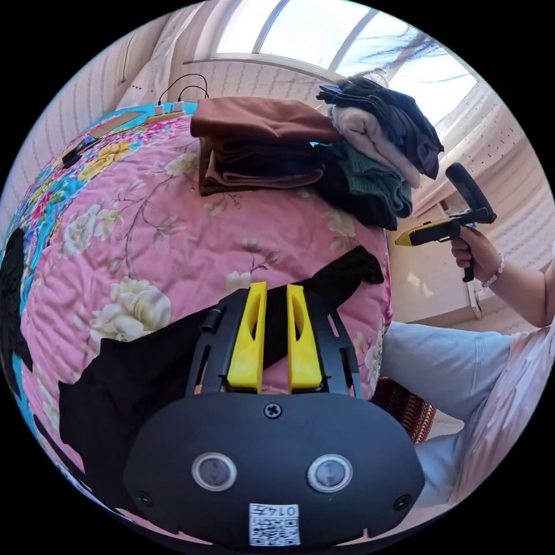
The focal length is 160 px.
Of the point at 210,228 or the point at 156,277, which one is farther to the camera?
the point at 210,228

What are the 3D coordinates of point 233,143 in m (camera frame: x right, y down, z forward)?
(-0.096, -0.287, 0.251)

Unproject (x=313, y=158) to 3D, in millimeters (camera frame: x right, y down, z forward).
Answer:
(77, -296, 313)

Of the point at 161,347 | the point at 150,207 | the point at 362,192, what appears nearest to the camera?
the point at 161,347

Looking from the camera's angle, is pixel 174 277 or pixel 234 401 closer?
pixel 234 401

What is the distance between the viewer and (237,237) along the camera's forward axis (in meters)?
0.290

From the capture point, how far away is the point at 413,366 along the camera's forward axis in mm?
338

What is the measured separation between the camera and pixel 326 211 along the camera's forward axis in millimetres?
393

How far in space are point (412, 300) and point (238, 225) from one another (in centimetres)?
166.4

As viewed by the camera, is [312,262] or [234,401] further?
[312,262]

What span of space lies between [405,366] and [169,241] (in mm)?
663

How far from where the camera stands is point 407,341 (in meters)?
0.367

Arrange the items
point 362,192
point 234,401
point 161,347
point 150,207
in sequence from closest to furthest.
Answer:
point 234,401 → point 161,347 → point 150,207 → point 362,192

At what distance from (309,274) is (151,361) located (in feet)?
0.988

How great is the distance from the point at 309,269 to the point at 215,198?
9.88 inches

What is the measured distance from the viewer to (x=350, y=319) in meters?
0.303

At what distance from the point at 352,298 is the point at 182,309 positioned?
1.033 feet

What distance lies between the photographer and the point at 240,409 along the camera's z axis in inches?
1.82

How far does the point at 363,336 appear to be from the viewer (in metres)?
0.304

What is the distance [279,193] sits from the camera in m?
0.365

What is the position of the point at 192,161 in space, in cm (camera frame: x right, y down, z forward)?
(-23.3, -32.1, 31.9)

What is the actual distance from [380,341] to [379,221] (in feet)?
1.084

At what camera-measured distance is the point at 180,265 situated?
24.3 cm
